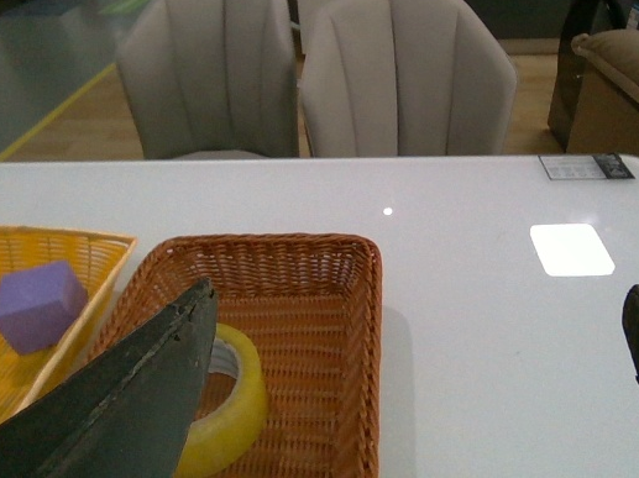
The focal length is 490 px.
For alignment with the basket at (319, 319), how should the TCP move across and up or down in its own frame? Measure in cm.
left by 7 cm; down by 30 cm
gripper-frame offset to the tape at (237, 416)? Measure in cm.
left by 11 cm; down by 25 cm; forward by 15 cm
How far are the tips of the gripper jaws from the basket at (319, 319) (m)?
0.43 m
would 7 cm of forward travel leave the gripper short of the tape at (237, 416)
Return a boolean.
true
